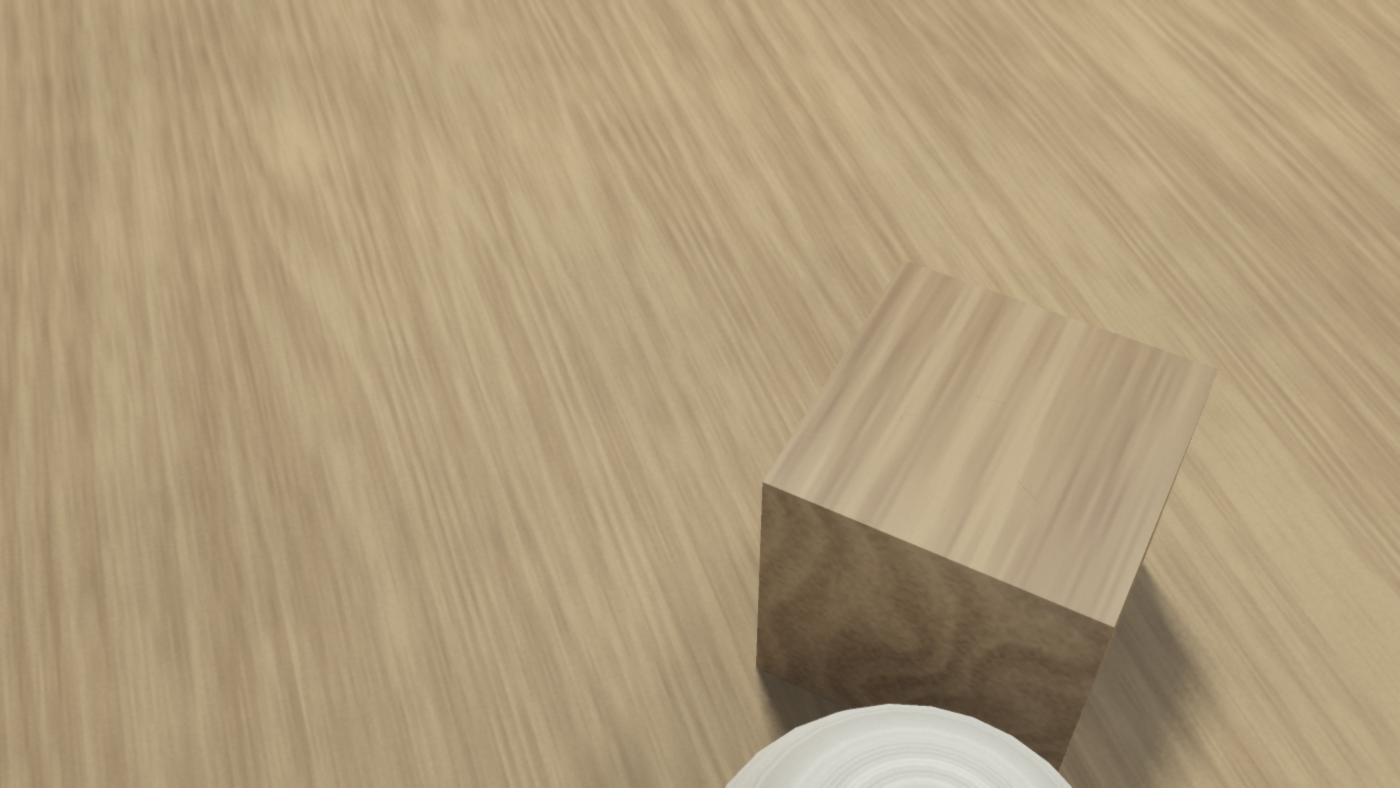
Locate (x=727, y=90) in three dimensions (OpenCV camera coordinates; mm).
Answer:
(7, -72, 337)

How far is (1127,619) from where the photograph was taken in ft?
0.789

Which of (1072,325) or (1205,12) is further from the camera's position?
(1205,12)

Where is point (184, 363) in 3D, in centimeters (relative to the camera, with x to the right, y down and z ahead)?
(-10.2, -0.6, 28.2)

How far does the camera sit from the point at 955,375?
210 millimetres

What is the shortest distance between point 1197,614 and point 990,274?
86 millimetres

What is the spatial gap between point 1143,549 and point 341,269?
0.587 feet

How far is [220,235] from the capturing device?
30.6 cm

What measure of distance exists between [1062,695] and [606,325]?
0.413 feet

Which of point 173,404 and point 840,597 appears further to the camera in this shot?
point 173,404

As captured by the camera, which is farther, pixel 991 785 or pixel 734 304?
pixel 734 304

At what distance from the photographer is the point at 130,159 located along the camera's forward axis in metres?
0.323

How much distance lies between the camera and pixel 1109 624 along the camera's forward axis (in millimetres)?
182

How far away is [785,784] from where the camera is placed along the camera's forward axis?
6.60 inches

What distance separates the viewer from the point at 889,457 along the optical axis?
0.657 ft

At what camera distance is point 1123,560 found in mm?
188

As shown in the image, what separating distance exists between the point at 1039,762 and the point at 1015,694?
0.030m
